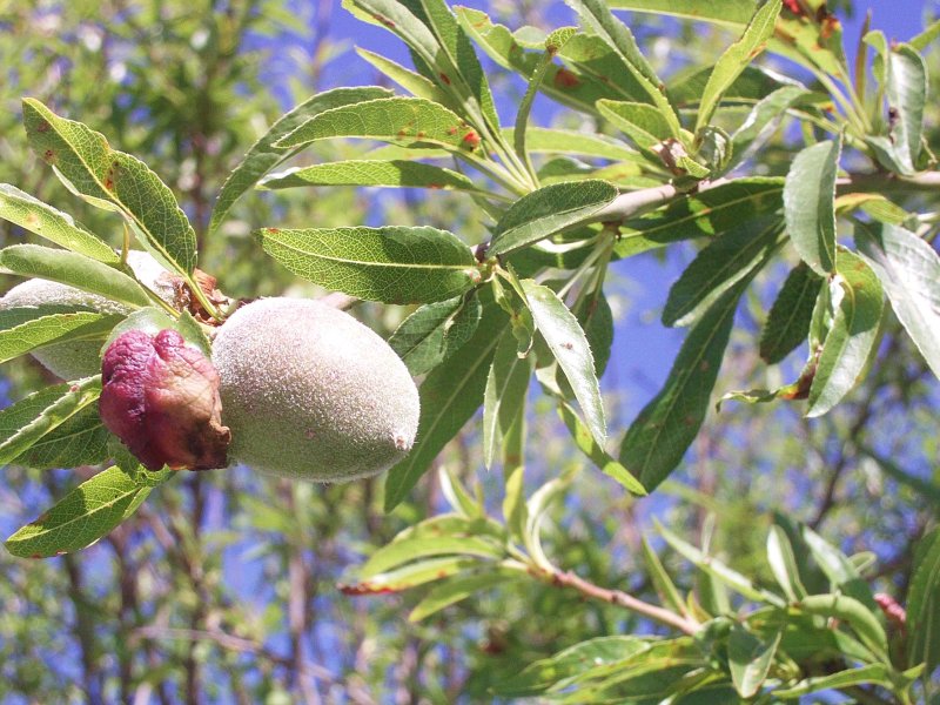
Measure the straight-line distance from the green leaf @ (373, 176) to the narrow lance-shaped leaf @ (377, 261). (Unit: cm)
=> Around 2.6 centimetres, point to point.
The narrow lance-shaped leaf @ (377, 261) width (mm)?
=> 12 millimetres
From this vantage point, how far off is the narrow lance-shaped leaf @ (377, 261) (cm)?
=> 26.2 centimetres, roughly.
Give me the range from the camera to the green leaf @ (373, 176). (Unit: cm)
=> Its depth is about 28.2 centimetres.
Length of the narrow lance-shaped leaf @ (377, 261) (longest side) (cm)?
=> My estimate is 3.6 centimetres.
